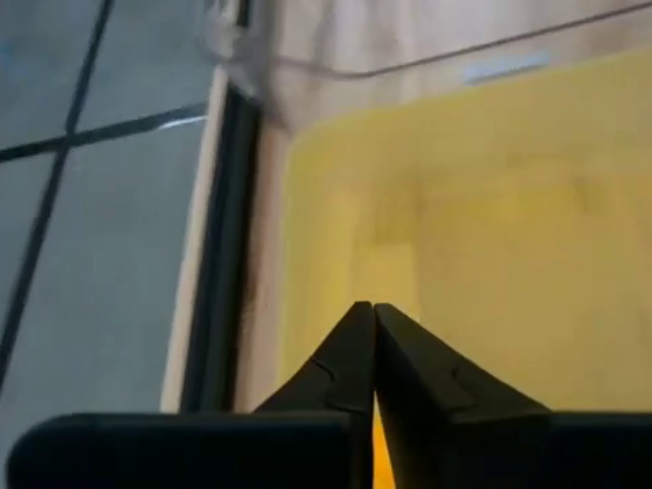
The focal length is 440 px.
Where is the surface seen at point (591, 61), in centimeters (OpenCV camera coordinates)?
(13.9, -9.5, 22.5)

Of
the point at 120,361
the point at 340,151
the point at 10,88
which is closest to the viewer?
the point at 340,151

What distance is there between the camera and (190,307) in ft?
0.778

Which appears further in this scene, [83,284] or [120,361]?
[83,284]

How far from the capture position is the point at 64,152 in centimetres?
179.6

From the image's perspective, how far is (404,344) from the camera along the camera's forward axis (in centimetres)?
8.0

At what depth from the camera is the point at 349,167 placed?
0.824ft

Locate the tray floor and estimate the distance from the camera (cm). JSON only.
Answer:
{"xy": [550, 272], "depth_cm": 19.3}

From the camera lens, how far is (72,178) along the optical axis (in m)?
1.716

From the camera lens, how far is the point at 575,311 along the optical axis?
184 millimetres

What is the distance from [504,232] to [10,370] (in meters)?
1.754

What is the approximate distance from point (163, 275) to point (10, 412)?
667 mm

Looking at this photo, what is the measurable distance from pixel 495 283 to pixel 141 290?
1.370 metres

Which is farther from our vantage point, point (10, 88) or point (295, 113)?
point (10, 88)

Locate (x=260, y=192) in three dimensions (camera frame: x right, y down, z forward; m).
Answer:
(-0.040, -0.031, 0.267)

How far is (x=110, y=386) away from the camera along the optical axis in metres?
1.305

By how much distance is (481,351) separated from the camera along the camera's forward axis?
0.191 meters

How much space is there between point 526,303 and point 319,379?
0.506ft
